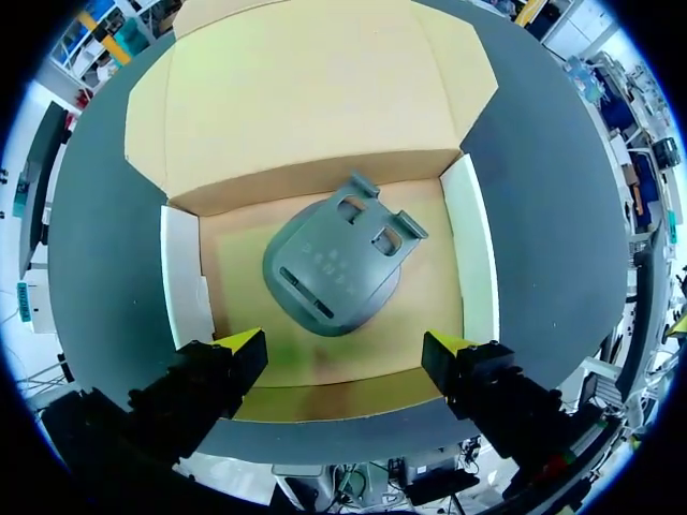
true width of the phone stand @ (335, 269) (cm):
9
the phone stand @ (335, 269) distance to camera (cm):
13
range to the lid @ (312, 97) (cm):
10
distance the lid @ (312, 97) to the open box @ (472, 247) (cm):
13
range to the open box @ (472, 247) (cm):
12
